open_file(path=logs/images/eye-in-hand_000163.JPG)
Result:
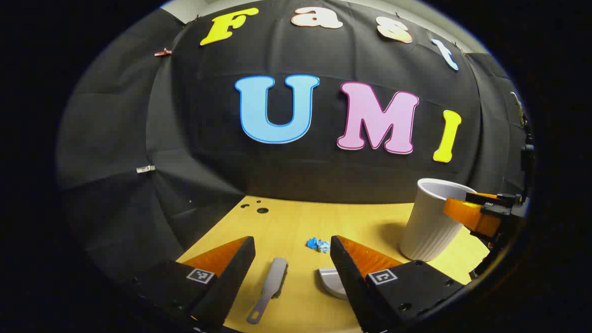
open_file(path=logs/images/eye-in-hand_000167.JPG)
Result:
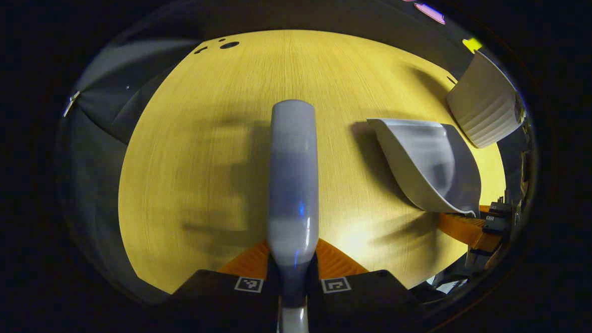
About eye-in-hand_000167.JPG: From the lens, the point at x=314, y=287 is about 6 centimetres away.
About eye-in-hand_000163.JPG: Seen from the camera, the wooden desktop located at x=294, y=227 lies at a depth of 58 centimetres.
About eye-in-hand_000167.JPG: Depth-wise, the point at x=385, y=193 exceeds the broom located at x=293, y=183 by 7 centimetres.
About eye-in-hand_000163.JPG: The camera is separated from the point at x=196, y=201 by 70 centimetres.
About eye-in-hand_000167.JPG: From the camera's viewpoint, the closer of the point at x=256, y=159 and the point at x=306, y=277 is the point at x=306, y=277.
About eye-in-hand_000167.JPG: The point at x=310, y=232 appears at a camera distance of 9 centimetres.
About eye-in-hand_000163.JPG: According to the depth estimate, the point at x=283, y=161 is 69 centimetres from the camera.
